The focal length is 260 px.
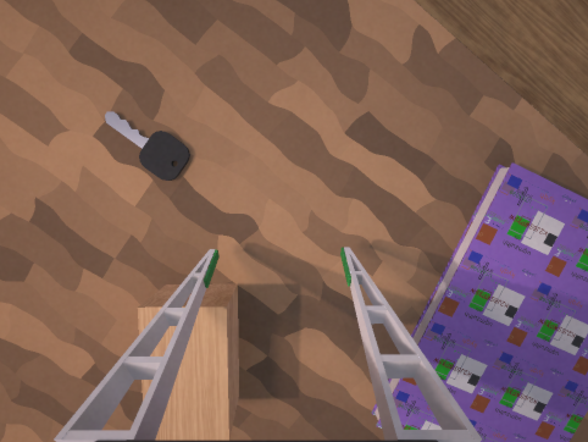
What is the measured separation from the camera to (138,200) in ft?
0.543

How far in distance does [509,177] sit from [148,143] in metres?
0.221

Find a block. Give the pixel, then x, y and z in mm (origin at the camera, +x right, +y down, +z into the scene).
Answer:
[200,366], at (-50, 79, 143)

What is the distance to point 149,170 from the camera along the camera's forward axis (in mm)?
161

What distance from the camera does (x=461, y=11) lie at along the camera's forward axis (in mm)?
883

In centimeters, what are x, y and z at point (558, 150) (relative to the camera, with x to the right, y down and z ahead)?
(17.1, -4.6, 17.3)

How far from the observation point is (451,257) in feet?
0.582

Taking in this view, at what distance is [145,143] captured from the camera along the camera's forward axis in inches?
6.26

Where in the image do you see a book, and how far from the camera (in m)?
[516,319], 0.173 m

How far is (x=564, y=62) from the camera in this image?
3.006 feet

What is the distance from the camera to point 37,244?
0.544 feet

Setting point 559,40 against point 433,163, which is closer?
point 433,163

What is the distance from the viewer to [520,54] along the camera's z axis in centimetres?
90.7

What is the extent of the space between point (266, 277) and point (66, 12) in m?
0.197

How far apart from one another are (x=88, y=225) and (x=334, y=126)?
168mm

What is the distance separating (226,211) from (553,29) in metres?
1.340

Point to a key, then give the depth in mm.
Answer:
(154, 149), 160 mm

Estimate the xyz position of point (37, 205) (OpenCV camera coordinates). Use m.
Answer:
(-0.161, -0.010, 0.163)
